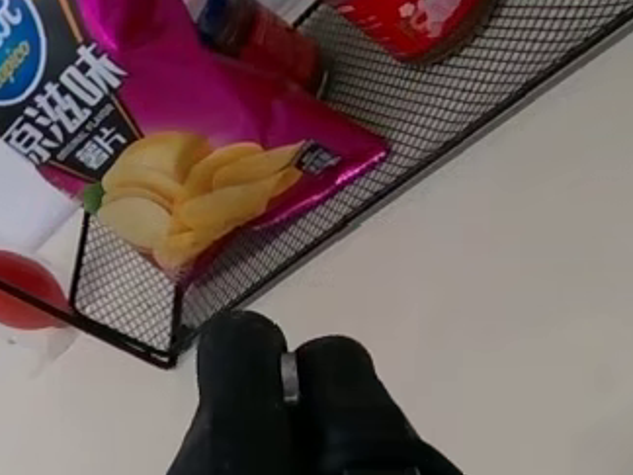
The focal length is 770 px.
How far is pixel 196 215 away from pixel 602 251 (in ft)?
0.555

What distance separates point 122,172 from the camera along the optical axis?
0.321m

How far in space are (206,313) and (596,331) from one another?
206mm

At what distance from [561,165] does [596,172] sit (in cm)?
1.5

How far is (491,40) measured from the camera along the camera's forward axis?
0.327m

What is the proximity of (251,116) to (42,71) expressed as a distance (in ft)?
0.274

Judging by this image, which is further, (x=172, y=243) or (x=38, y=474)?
(x=38, y=474)

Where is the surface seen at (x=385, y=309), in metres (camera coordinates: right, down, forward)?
(0.025, 0.028, 0.295)

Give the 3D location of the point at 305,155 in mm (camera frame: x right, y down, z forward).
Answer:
(-5, -34, 330)

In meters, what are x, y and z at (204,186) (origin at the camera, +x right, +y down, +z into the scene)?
(-0.048, -0.021, 0.329)

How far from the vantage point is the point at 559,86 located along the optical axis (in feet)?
0.940

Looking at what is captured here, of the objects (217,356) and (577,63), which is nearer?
(217,356)

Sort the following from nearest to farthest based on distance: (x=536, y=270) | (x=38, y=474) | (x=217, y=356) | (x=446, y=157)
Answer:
(x=217, y=356), (x=536, y=270), (x=446, y=157), (x=38, y=474)

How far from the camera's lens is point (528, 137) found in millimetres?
286

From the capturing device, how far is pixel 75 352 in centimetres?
49.7

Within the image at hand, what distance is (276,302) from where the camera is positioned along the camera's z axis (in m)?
0.352

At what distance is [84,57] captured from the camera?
0.945 ft

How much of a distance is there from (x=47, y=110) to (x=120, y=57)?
0.134 ft

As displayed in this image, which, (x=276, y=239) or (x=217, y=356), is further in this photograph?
(x=276, y=239)

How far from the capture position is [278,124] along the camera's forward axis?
1.054ft

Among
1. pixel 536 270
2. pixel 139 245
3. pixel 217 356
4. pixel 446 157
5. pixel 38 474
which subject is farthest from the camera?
pixel 38 474

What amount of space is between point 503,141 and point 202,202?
0.406 feet

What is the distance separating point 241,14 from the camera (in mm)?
374
